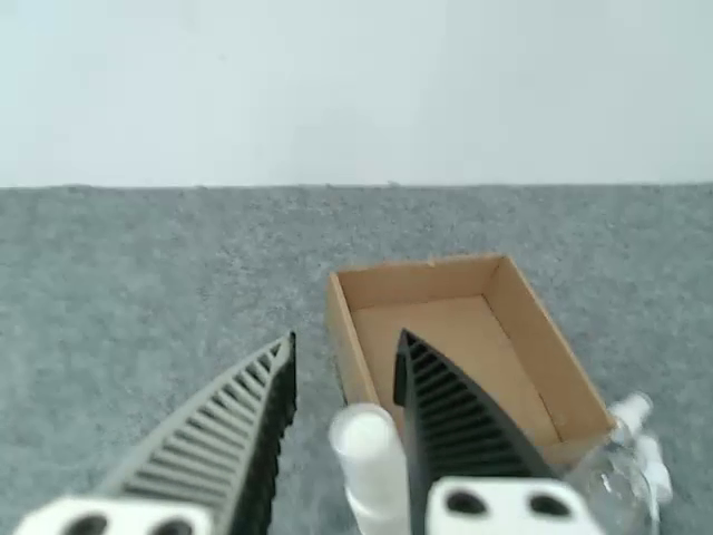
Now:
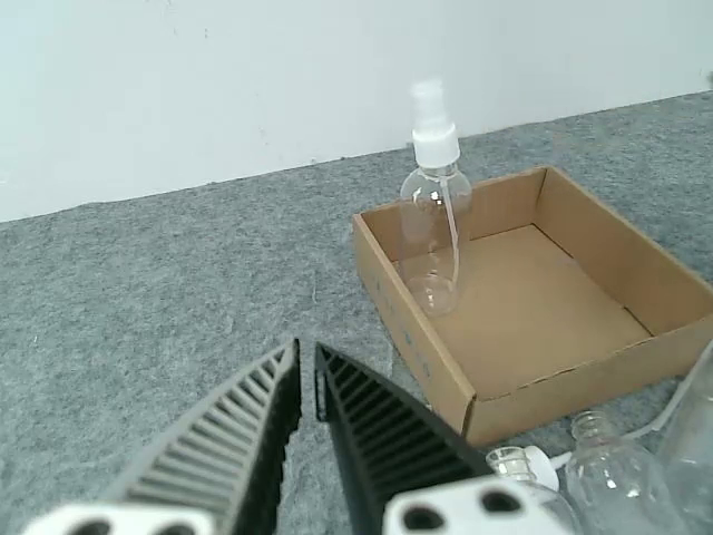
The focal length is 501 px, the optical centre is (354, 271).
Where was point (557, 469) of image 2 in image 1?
hidden
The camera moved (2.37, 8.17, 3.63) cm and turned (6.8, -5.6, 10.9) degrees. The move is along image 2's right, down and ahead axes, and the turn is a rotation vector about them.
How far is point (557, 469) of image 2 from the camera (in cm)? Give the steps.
Same point in image 1: hidden, so can't triangulate
Depth ≈ 23.4 cm
